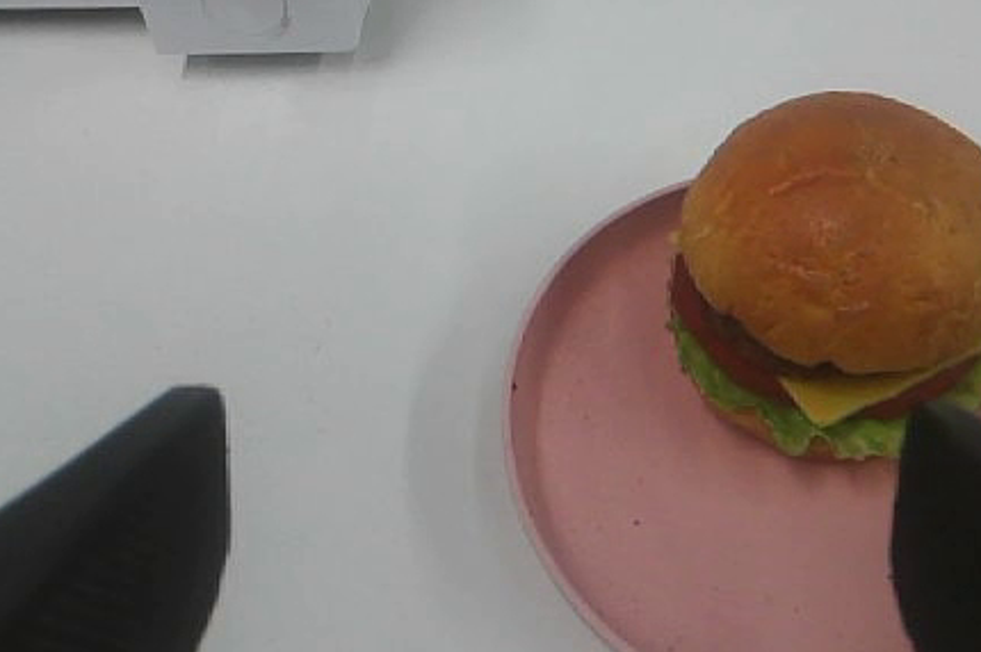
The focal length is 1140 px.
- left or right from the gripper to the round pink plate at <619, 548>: right
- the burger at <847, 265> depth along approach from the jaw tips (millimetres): 200
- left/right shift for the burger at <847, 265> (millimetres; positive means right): +84
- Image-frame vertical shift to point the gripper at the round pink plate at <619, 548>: down
